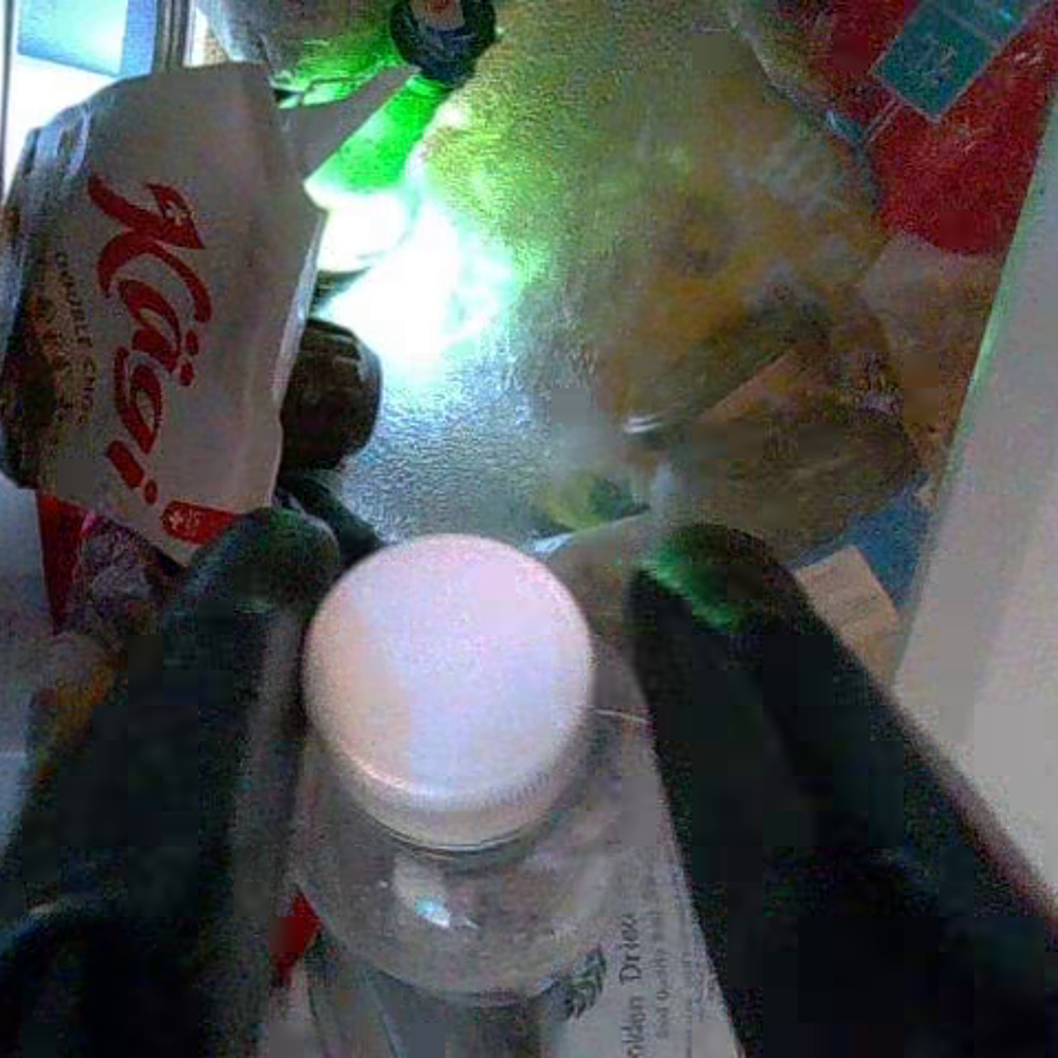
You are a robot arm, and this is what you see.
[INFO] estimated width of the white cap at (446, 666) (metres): 0.027
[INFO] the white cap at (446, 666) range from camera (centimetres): 8.7
